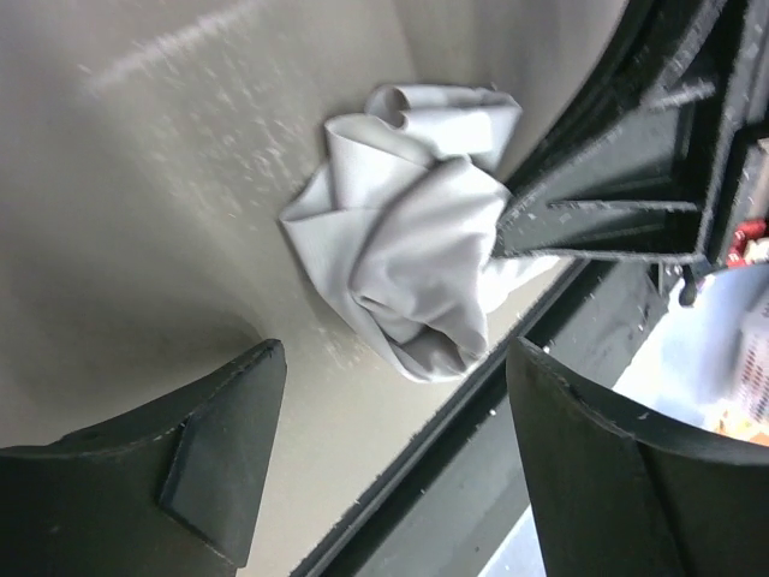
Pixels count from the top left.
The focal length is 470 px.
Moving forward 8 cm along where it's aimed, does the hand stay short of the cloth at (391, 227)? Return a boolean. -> False
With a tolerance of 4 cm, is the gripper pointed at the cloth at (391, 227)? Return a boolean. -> True
